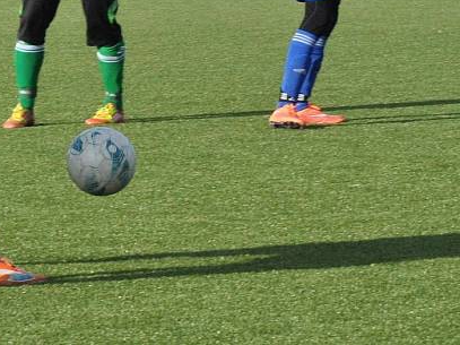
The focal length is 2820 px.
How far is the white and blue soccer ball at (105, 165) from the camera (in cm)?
1118.0
